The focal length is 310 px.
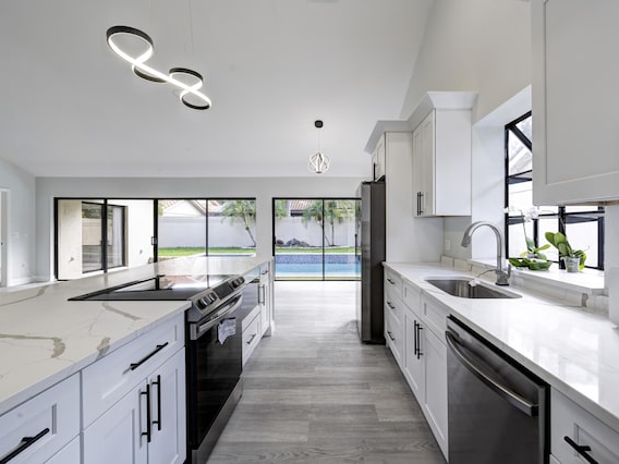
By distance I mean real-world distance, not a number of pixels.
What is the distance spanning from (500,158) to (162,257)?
7955 mm

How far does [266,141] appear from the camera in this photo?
19.9 ft

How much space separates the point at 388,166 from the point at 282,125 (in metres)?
2.89

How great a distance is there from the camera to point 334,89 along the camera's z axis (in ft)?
15.9

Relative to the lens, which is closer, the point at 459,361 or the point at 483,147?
the point at 459,361

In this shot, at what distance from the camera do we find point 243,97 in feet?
16.3

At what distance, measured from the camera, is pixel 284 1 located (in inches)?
145

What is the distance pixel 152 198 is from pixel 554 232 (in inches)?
288

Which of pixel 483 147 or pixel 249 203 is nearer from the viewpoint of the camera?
pixel 483 147

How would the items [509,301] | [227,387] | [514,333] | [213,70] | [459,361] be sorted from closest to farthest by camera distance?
[514,333]
[459,361]
[509,301]
[227,387]
[213,70]

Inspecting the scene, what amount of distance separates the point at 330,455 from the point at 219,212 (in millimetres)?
6905

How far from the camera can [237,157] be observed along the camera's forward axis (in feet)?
21.7

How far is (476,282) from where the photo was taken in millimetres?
2207

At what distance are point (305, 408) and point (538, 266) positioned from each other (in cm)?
179

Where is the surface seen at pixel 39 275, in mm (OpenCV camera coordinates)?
(-6349, 1013, 7051)

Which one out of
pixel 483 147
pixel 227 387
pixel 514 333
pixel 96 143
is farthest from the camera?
pixel 96 143

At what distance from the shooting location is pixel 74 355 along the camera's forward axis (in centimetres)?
82

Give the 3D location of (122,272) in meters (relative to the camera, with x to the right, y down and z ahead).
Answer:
(-1.49, 0.33, 2.42)

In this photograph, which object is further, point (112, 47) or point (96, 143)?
point (96, 143)

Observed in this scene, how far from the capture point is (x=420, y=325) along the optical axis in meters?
2.04

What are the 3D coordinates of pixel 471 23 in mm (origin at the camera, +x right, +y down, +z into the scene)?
(1427, -1850, 2817)

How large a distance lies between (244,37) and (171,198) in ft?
14.1

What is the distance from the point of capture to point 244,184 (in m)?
7.11
